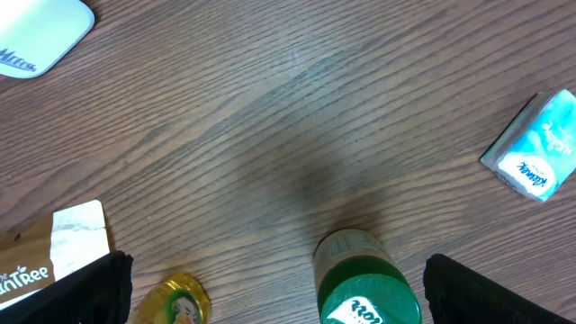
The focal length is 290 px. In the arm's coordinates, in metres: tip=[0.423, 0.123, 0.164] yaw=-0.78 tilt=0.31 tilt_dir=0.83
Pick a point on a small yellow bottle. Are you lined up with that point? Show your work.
Small yellow bottle: pixel (175, 304)
Spot straight below the gripper: (288, 177)
Offset right in the image ≈ -0.092 m
Offset up in the image ≈ -0.099 m
Image right, in the arm's axes = (cos(yaw), sin(yaw)) = (cos(-0.78), sin(-0.78)) = (0.711, -0.703)
Image up, in the arm's axes = (-sin(yaw), cos(yaw)) = (0.703, 0.711)
Move = offset right × image right + offset up × image up = -0.092 × (0.711, -0.703) + (-0.099) × (0.703, 0.711) = (-0.135, -0.006) m
Target = tip + move = (0.423, 0.123) + (-0.135, -0.006) = (0.288, 0.117) m
Distance to move = √((-0.135)² + (-0.006)²) = 0.135 m
Lined up (within 0.02 m)? 0.135 ≥ 0.02, so no
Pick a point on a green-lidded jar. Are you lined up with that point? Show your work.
Green-lidded jar: pixel (366, 296)
Spot straight below the gripper: (288, 177)
Offset right in the image ≈ 0.049 m
Offset up in the image ≈ -0.060 m
Image right, in the arm's axes = (cos(yaw), sin(yaw)) = (cos(-0.78), sin(-0.78)) = (0.711, -0.703)
Image up, in the arm's axes = (-sin(yaw), cos(yaw)) = (0.703, 0.711)
Move = offset right × image right + offset up × image up = 0.049 × (0.711, -0.703) + (-0.060) × (0.703, 0.711) = (-0.007, -0.077) m
Target = tip + move = (0.423, 0.123) + (-0.007, -0.077) = (0.416, 0.046) m
Distance to move = √((-0.007)² + (-0.077)²) = 0.077 m
Lined up (within 0.02 m)? 0.077 ≥ 0.02, so no
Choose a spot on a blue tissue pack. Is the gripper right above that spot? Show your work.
Blue tissue pack: pixel (528, 157)
Spot straight below the gripper: (288, 177)
Offset right in the image ≈ 0.187 m
Offset up in the image ≈ 0.023 m
Image right, in the arm's axes = (cos(yaw), sin(yaw)) = (cos(-0.78), sin(-0.78)) = (0.711, -0.703)
Image up, in the arm's axes = (-sin(yaw), cos(yaw)) = (0.703, 0.711)
Move = offset right × image right + offset up × image up = 0.187 × (0.711, -0.703) + 0.023 × (0.703, 0.711) = (0.149, -0.115) m
Target = tip + move = (0.423, 0.123) + (0.149, -0.115) = (0.572, 0.008) m
Distance to move = √(0.149² + (-0.115)²) = 0.188 m
Lined up (within 0.02 m)? 0.188 ≥ 0.02, so no
